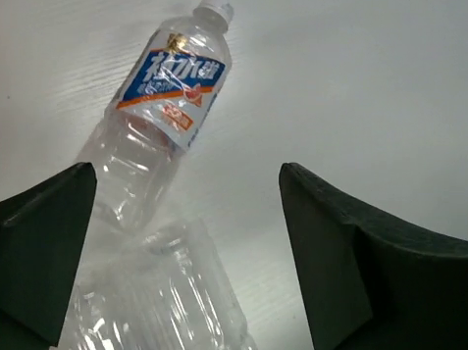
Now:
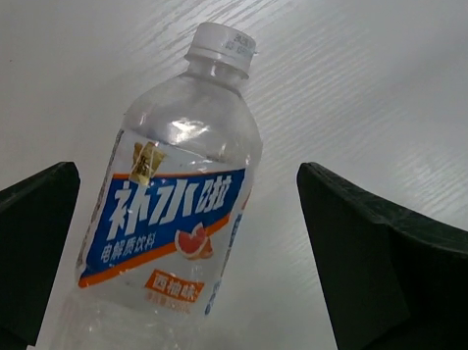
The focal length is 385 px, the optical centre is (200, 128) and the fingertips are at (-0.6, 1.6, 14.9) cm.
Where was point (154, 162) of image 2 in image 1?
[180, 44]
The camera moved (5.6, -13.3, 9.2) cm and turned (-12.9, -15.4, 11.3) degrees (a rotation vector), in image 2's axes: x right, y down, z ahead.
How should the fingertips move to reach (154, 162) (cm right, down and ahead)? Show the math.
Same point in image 1: (180, 44)
Lens distortion: small
Corrected for the turn = (180, 44) rotated by (12.9, 15.4, -11.3) degrees = (260, -60)
Shift in y = -60 − 162 = -222 px
Pixels from centre = -60 − 128 = -188 px
Depth = (focal length × move down − pixels from centre × move ahead) ÷ shift = (385 × (-13.3) − (-188) × 9.2) ÷ (-222) = (-5120.5 − (-1729.6)) ÷ (-222) = -3390.9 ÷ (-222) = 15.3 cm
Right of the camera = (x − centre x) × depth ÷ focal length = (154 − 200) × 15.3 ÷ 385 = -1.8 cm
Down from the camera = (y − centre y) × depth ÷ focal length = (162 − 128) × 15.3 ÷ 385 = 1.4 cm
From the fingertips = (right, down, depth) − fingertips = (-1.8, 1.4, 15.3) − (-0.6, 1.6, 14.9) = (-1.2, -0.2, 0.4) cm
If I closed now, would that point be between the fingertips? yes
